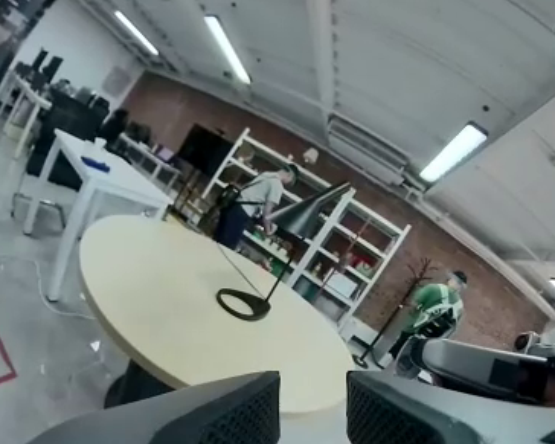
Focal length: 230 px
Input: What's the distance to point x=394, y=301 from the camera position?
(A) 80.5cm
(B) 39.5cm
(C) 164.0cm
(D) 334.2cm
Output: (D) 334.2cm
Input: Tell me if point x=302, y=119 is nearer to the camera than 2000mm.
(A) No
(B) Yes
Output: (A) No
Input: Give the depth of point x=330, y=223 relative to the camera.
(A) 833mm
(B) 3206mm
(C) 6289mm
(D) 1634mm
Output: (B) 3206mm
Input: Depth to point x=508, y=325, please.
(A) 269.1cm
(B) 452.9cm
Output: (A) 269.1cm
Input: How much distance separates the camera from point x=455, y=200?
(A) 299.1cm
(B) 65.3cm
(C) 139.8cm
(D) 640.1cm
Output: (A) 299.1cm
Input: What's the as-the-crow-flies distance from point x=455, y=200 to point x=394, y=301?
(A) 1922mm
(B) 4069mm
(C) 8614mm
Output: (A) 1922mm
